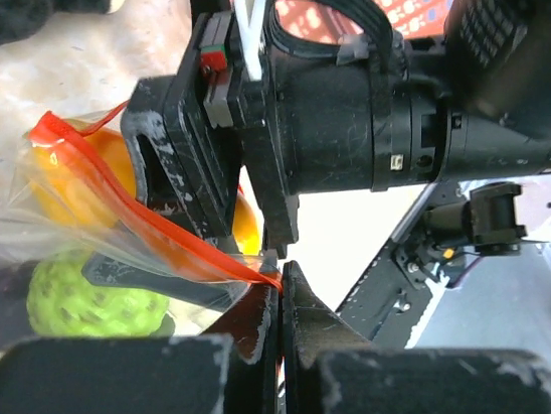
(1) Give me the range from the camera to the point at <507, 23>. Reply in plain English.
Solution: Estimated at 0.097 m.
(2) Which of these is closer to the viewer: the point at <62, 33> or the point at <264, 77>? Reply in plain English.
Solution: Should be the point at <264, 77>.
(3) Estimate how far from the lens the point at <480, 284> is. Reply in plain English.
Solution: Roughly 0.638 m.
(4) Need depth of the point at <512, 103> from the camera. Reply in plain English.
Solution: I'd say 0.111 m.
(5) Depth to the point at <230, 79>, please. Reply in plain English.
Solution: About 0.116 m from the camera.
